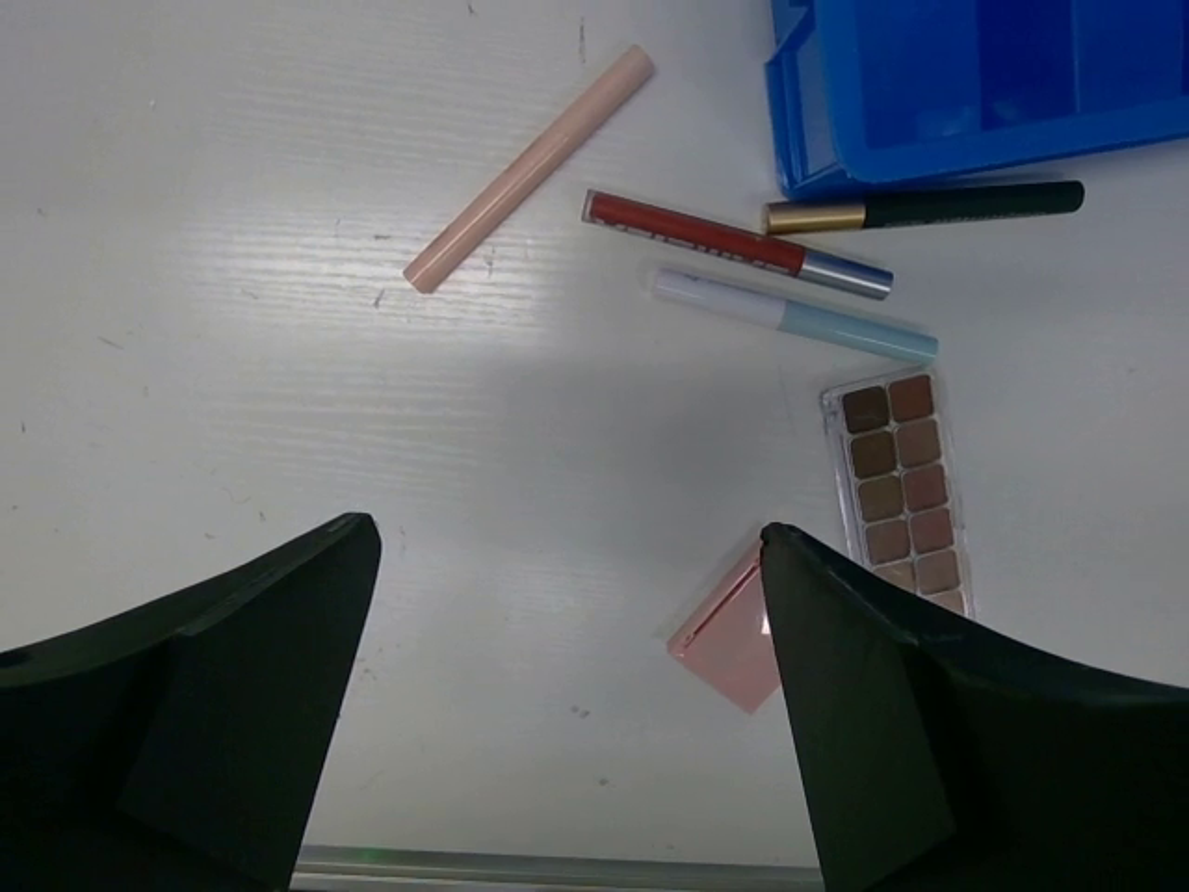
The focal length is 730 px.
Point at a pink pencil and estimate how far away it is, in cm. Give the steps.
Location: (576, 125)
Edge pixels: (413, 285), (646, 55)
Apparent span = √((646 − 413)² + (285 − 55)²) = 327 px
Actual span ≈ 13.0 cm
Depth = focal length × actual span ÷ apparent span = 730 × 13.0 ÷ 327 = 29.0 cm
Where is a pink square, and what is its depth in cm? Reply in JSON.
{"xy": [725, 642], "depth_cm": 33.5}
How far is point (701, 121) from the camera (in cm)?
29.6
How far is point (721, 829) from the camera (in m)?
0.36
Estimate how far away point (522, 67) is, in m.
0.29
